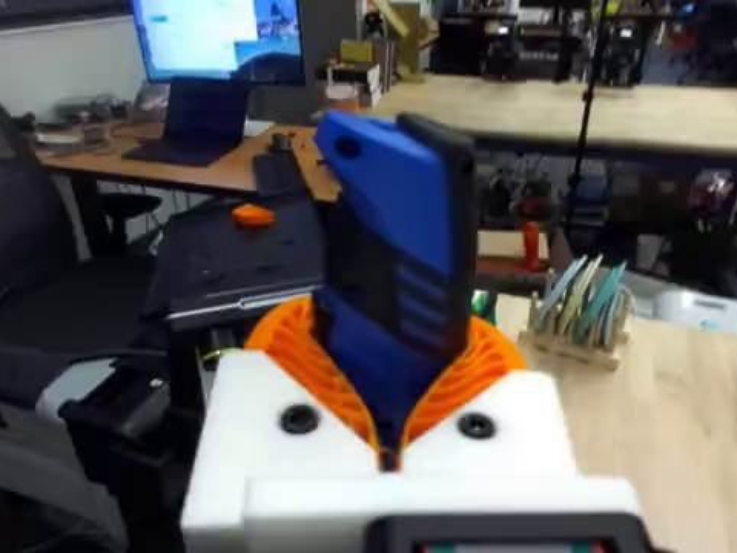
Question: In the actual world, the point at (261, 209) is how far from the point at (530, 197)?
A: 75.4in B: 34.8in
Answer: A

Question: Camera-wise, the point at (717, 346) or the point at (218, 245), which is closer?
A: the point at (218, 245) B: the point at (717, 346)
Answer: B

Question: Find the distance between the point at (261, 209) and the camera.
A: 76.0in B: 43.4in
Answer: B

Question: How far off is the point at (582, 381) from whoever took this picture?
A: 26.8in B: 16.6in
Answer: A

